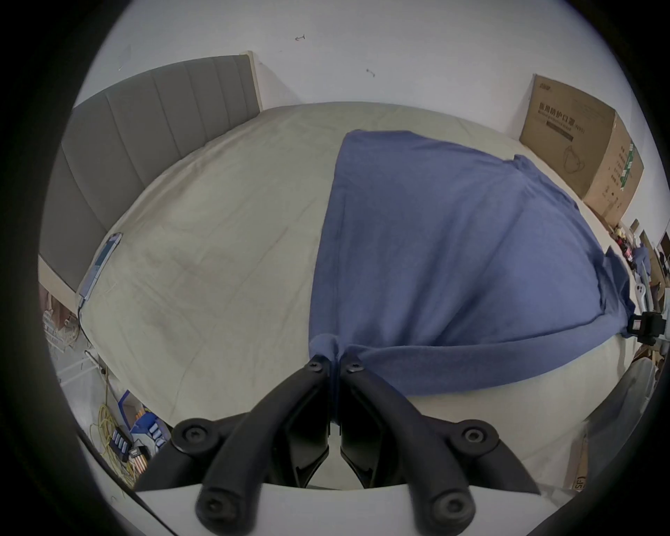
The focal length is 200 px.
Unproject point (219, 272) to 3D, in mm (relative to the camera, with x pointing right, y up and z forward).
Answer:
(-108, -3, 165)

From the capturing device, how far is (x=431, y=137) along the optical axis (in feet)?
1.247

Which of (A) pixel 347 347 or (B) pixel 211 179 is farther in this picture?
(B) pixel 211 179

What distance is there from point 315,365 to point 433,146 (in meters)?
0.449

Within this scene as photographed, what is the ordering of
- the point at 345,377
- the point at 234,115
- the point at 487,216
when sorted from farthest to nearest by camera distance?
the point at 234,115
the point at 487,216
the point at 345,377

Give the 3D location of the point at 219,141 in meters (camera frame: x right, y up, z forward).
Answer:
(-0.364, 0.400, 0.467)

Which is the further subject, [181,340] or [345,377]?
[181,340]

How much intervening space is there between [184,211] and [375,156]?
0.319 meters

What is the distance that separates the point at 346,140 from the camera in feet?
1.131

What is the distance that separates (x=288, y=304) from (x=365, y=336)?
0.200 ft

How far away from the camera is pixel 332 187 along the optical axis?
23.6 centimetres

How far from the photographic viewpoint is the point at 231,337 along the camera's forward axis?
0.127m

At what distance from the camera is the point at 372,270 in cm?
15.7

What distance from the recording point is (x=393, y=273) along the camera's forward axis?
0.154 metres

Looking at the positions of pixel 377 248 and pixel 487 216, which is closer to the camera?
pixel 377 248

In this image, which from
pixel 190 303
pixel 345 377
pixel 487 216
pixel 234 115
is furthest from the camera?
pixel 234 115

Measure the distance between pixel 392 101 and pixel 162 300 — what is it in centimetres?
115.2

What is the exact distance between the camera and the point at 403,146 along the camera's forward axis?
32.4 cm

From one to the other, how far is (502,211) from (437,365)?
0.800ft

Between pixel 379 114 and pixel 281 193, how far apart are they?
1.835ft

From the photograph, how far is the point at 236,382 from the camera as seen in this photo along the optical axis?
10.7 centimetres

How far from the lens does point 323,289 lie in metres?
0.149

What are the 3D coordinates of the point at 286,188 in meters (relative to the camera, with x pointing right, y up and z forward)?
(-0.065, 0.106, 0.243)
